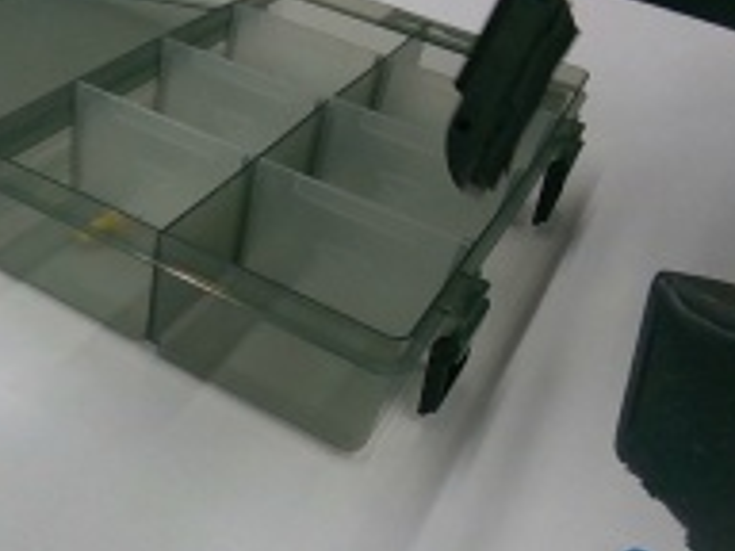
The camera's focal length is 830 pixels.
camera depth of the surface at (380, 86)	32 cm
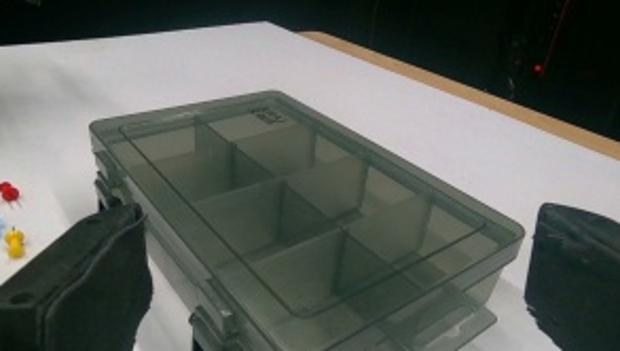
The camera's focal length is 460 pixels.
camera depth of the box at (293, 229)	24 cm
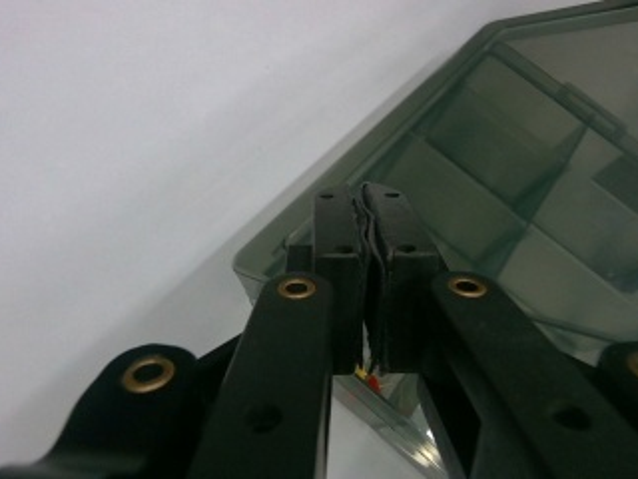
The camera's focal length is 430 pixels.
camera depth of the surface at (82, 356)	16 cm
